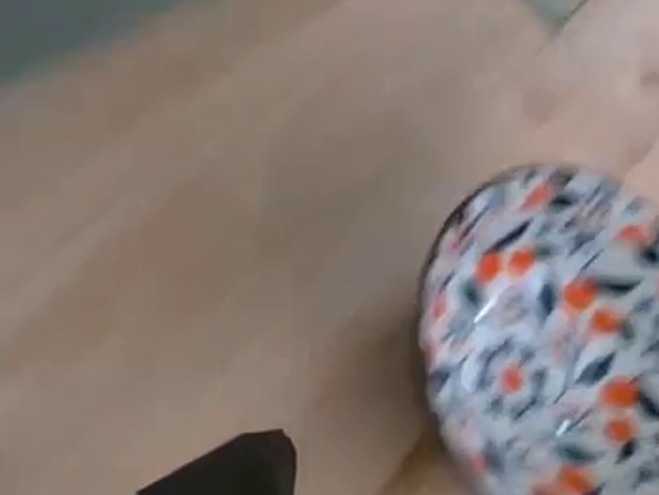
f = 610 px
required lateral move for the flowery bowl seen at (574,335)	right
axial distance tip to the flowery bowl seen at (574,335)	8.9 centimeters
